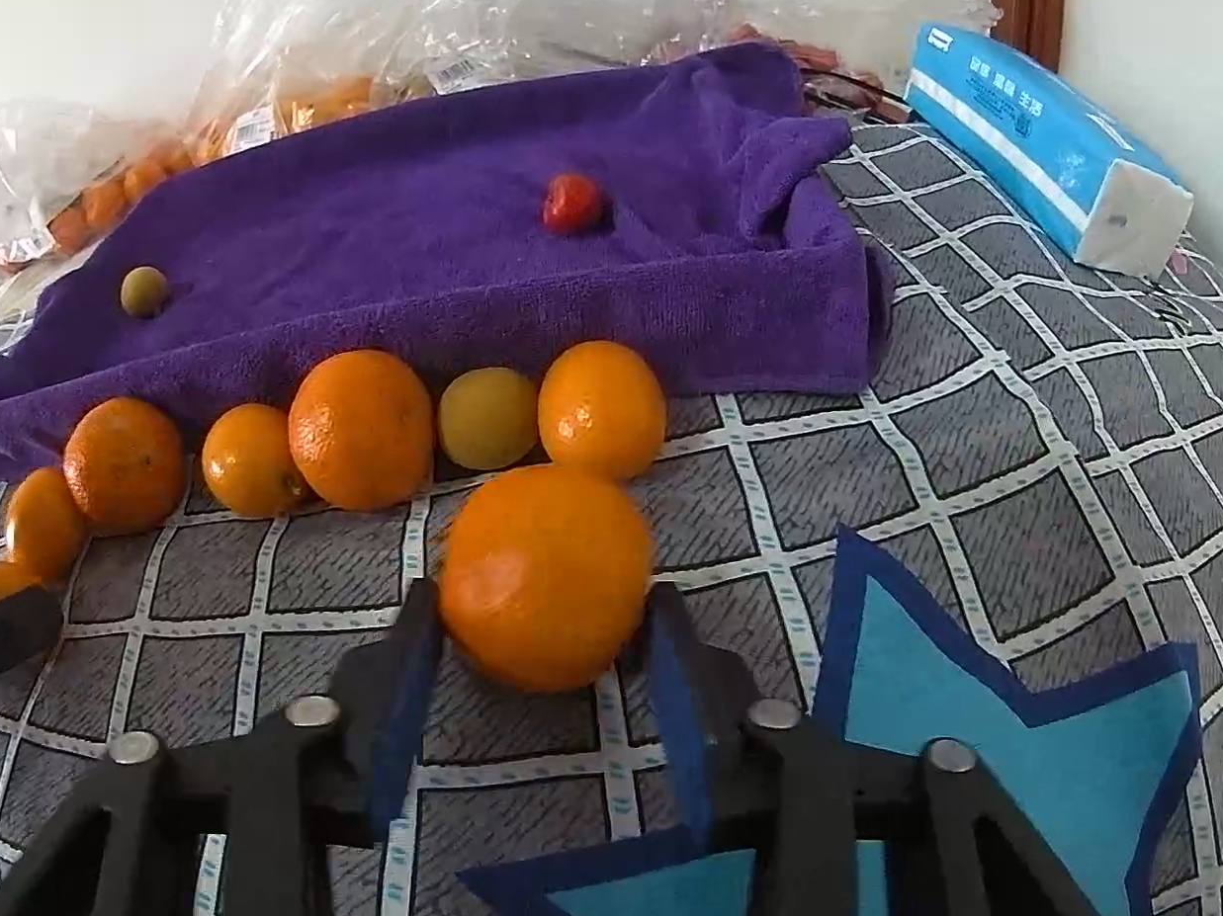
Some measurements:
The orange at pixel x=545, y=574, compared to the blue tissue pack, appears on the left side in the image.
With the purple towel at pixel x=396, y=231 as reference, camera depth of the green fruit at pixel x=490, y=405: closer.
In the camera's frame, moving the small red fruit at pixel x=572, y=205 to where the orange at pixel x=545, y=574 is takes 10 mm left, 108 mm down and 114 mm back.
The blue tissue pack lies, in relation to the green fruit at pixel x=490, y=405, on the right side of it in the image.
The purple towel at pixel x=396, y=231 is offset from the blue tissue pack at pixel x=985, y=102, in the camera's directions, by 274 mm left, 71 mm down and 49 mm forward.
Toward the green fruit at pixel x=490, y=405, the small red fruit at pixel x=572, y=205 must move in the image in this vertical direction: down.
